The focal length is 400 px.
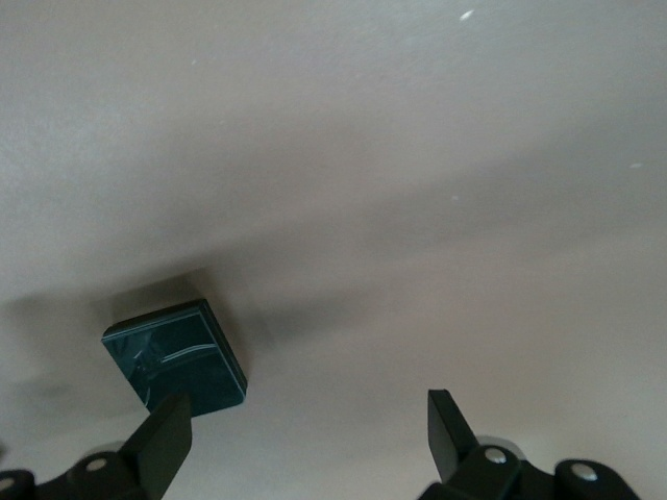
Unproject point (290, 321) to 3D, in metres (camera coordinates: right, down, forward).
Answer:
(-0.032, 0.048, 0.281)

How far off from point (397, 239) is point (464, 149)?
6.7cm

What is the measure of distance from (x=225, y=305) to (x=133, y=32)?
0.168 m

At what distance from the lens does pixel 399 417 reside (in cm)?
31.8

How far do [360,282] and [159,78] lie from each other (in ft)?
0.553

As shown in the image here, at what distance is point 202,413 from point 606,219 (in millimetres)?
305

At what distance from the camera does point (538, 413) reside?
1.047 ft

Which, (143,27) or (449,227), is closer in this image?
(143,27)

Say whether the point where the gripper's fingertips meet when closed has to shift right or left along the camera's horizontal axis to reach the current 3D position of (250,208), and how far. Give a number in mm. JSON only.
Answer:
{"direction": "left", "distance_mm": 41}

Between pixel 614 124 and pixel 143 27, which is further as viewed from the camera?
pixel 614 124

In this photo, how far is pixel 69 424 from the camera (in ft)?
1.028

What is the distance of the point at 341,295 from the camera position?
0.273 metres

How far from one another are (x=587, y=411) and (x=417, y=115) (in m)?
0.274

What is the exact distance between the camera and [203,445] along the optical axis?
32.6 centimetres

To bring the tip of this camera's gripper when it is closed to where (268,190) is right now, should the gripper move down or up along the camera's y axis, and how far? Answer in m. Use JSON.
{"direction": "up", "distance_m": 0.097}

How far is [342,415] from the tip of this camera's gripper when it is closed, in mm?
167

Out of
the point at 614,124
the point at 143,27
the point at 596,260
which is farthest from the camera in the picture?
the point at 596,260

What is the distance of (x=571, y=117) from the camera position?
9.05 inches

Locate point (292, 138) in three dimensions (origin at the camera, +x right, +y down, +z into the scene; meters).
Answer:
(-0.025, -0.065, 0.232)

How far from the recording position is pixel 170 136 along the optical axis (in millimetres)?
230

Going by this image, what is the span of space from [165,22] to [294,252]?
0.475 feet

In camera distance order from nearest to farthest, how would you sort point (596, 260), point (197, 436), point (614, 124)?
point (614, 124) → point (596, 260) → point (197, 436)

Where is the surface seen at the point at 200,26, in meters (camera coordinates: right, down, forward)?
(-0.070, -0.117, 0.208)

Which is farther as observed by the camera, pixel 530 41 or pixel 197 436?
pixel 197 436

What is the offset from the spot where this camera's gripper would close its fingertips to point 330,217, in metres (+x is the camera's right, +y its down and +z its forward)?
(0.008, -0.081, 0.087)

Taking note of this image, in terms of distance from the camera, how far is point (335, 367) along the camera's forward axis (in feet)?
0.975

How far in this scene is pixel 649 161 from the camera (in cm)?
24.1
